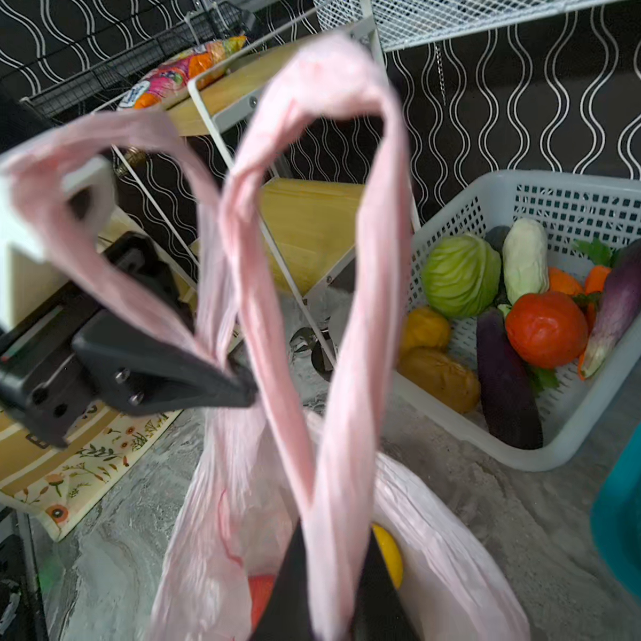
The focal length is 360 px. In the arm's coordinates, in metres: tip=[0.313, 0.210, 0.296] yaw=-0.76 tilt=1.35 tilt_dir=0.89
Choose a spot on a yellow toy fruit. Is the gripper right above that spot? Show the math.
Yellow toy fruit: pixel (426, 328)
Spot straight below the gripper: (327, 515)
Offset right in the picture ≈ 0.052 m
Offset up in the picture ≈ 0.272 m
Picture right, in the arm's axes = (cos(yaw), sin(yaw)) = (cos(-0.76), sin(-0.76)) = (0.725, -0.689)
Picture up, in the arm's axes = (-sin(yaw), cos(yaw)) = (0.689, 0.725)
Move = offset right × picture right + offset up × picture up = 0.052 × (0.725, -0.689) + 0.272 × (0.689, 0.725) = (0.225, 0.161) m
Goal = tip + move = (0.313, 0.210) + (0.225, 0.161) = (0.538, 0.371) m
Length of the move = √(0.225² + 0.161²) = 0.277 m
Lined up (within 0.02 m)? 0.277 ≥ 0.02, so no
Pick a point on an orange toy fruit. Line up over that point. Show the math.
Orange toy fruit: pixel (547, 330)
Spot straight below the gripper: (327, 515)
Offset right in the picture ≈ 0.160 m
Offset up in the picture ≈ 0.211 m
Picture right, in the arm's axes = (cos(yaw), sin(yaw)) = (cos(-0.76), sin(-0.76)) = (0.725, -0.689)
Picture up, in the arm's axes = (-sin(yaw), cos(yaw)) = (0.689, 0.725)
Move = offset right × picture right + offset up × picture up = 0.160 × (0.725, -0.689) + 0.211 × (0.689, 0.725) = (0.261, 0.043) m
Goal = tip + move = (0.313, 0.210) + (0.261, 0.043) = (0.574, 0.253) m
Length of the move = √(0.261² + 0.043²) = 0.265 m
Already lined up (within 0.02 m)? 0.265 ≥ 0.02, so no
